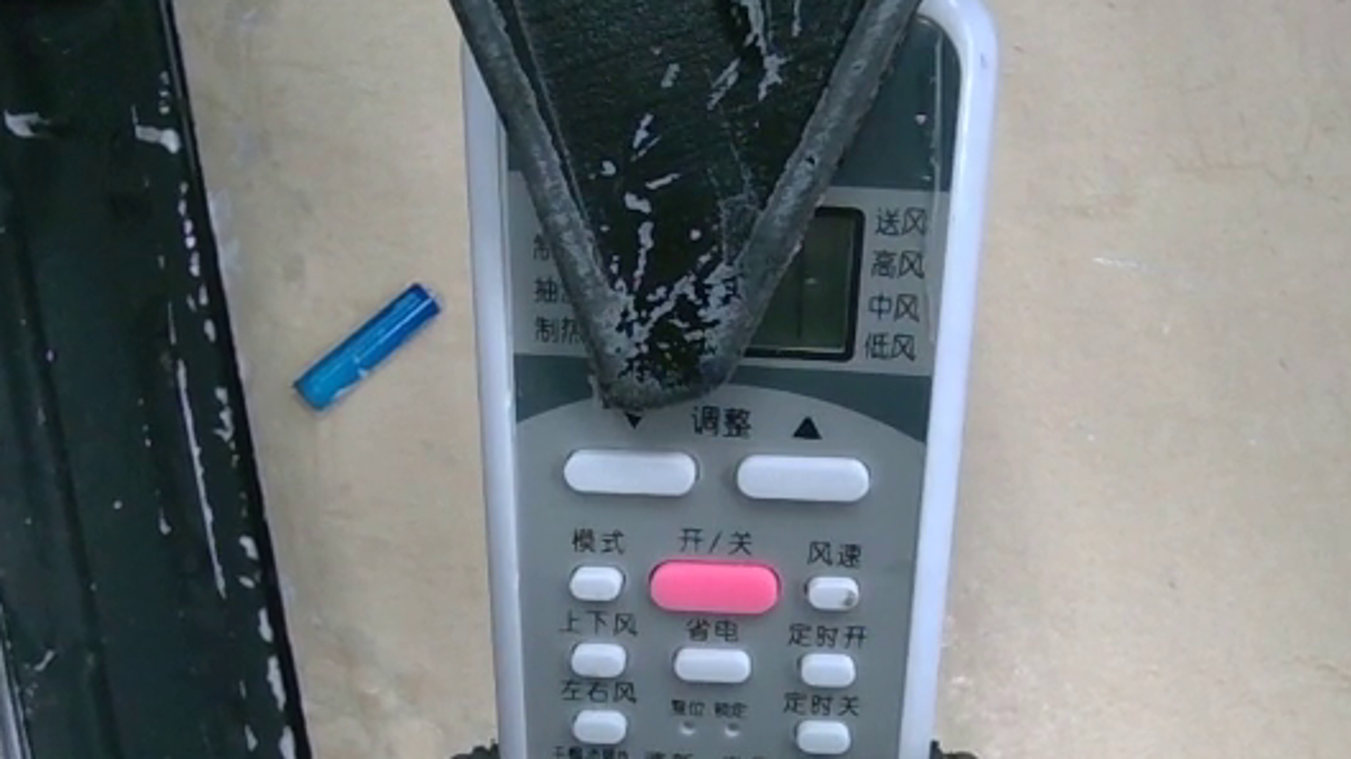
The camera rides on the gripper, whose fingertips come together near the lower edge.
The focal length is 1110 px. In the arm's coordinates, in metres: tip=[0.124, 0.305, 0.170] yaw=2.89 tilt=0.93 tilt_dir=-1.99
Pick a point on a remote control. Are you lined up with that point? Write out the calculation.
Remote control: at (718, 601)
Where the gripper would land if it went straight down: (719, 735)
Error right in the picture ≈ -0.008 m
Error up in the picture ≈ 0.016 m
Picture right, in the arm's axes = (cos(yaw), sin(yaw)) = (cos(2.89), sin(2.89)) = (-0.969, 0.249)
Picture up, in the arm's axes = (-sin(yaw), cos(yaw)) = (-0.249, -0.969)
Move = error right × picture right + error up × picture up = -0.008 × (-0.969, 0.249) + 0.016 × (-0.249, -0.969) = (0.004, -0.017) m
New position = tip + move = (0.124, 0.305) + (0.004, -0.017) = (0.128, 0.288) m
Length of the move = √(0.004² + (-0.017)²) = 0.017 m
Lined up (within 0.02 m)? 0.017 < 0.02, so yes
